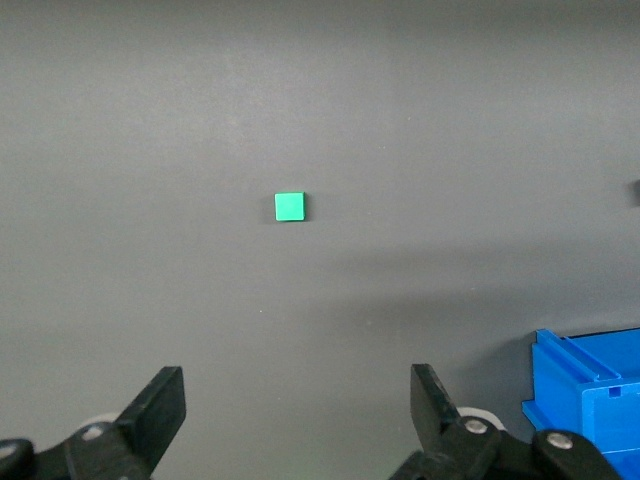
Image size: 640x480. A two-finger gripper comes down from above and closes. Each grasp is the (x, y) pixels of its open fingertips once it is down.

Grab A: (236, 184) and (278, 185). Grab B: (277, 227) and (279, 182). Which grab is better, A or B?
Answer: B

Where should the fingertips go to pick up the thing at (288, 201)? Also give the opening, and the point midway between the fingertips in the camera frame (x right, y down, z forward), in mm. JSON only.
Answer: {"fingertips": [[270, 205], [312, 204]], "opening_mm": 57, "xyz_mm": [-43, -54, 529]}

